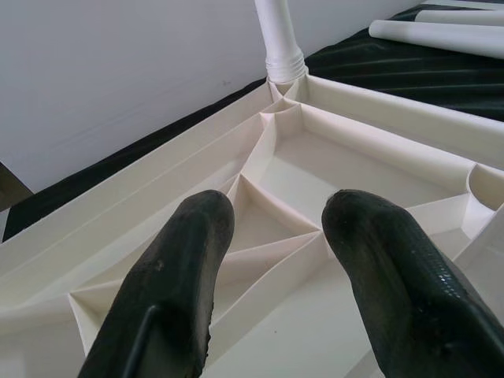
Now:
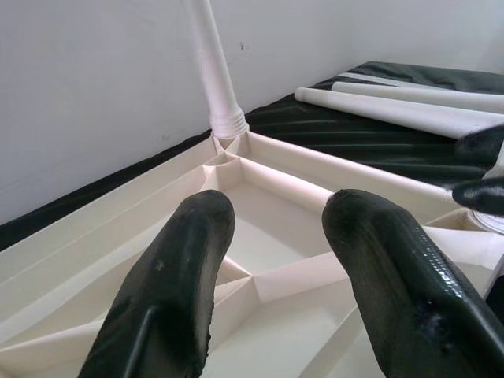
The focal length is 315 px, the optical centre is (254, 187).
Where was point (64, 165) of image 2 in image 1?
[128, 115]
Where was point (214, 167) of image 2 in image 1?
[273, 114]
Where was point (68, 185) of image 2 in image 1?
[133, 135]
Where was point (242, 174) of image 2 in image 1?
[302, 122]
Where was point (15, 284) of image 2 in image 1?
[87, 227]
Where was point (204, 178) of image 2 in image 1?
[262, 126]
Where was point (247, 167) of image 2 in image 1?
[308, 114]
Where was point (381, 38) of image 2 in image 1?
out of view
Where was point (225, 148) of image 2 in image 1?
[283, 94]
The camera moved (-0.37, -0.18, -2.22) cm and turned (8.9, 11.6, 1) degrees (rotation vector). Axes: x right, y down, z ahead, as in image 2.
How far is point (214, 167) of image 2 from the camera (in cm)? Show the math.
In image 1: (273, 114)
Lens distortion: small
Without the rotation = (273, 114) rotated by (-8.9, -11.6, -1) degrees = (208, 164)
Disparity in x = 208 − 214 = -6 px, too small to triangulate
Depth by eye ≈ 35.5 cm
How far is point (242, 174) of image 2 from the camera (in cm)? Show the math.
In image 1: (302, 122)
Lens distortion: small
Without the rotation = (302, 122) rotated by (-8.9, -11.6, -1) degrees = (237, 172)
Disparity in x = 237 − 242 = -5 px, too small to triangulate
Depth by eye ≈ 36.1 cm
